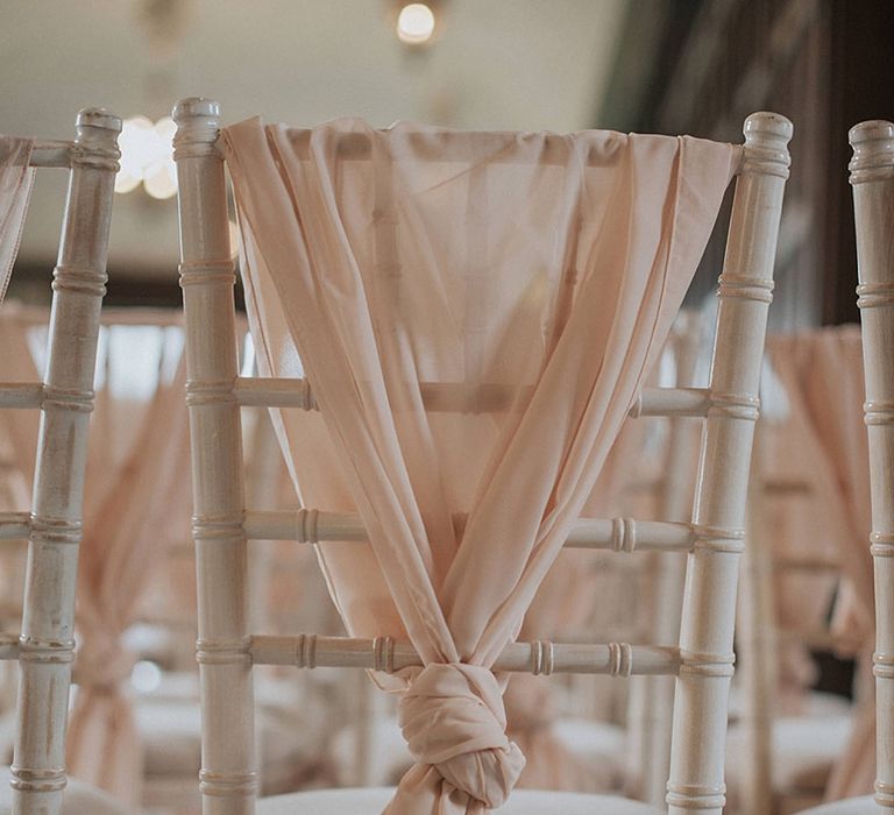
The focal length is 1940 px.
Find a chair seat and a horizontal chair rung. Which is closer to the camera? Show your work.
Chair seat: at (384, 794), depth ≈ 141.5 cm
Horizontal chair rung: at (465, 397), depth ≈ 123.3 cm
Depths: 123.3 < 141.5
Answer: horizontal chair rung
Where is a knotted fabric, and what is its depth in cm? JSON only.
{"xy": [459, 370], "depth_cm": 123.2}
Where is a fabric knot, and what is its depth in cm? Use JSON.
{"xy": [461, 730], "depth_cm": 117.8}
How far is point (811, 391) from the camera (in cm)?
201.2
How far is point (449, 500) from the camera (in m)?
1.23
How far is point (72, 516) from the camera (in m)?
1.24
